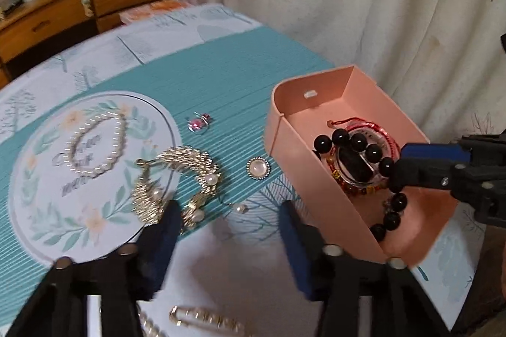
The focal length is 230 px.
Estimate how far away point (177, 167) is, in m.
0.19
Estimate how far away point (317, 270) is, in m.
0.07
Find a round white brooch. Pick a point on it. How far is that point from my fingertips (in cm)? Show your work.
Where the fingertips would meet: pixel (226, 208), depth ~ 13.1 cm
Round white brooch: pixel (258, 167), depth ~ 18.5 cm
Forward = object depth - fingertip depth = 18.5 - 13.1 = 5.4 cm
Right of the fingertips ~ 2.6 cm
Down from the fingertips ~ -1.9 cm
Total distance = sqrt(forward**2 + right**2 + down**2) = sqrt(5.4**2 + 2.6**2 + (-1.9)**2) = 6.3 cm
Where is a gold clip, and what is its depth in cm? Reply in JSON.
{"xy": [210, 320], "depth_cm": 11.6}
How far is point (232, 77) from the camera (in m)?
0.27
